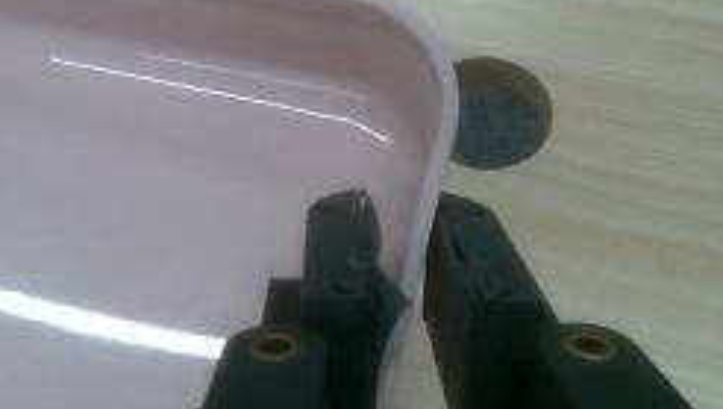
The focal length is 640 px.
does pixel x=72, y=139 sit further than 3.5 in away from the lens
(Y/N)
Y
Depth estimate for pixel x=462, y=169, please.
9.2 in
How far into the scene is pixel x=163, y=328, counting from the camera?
6.6 in
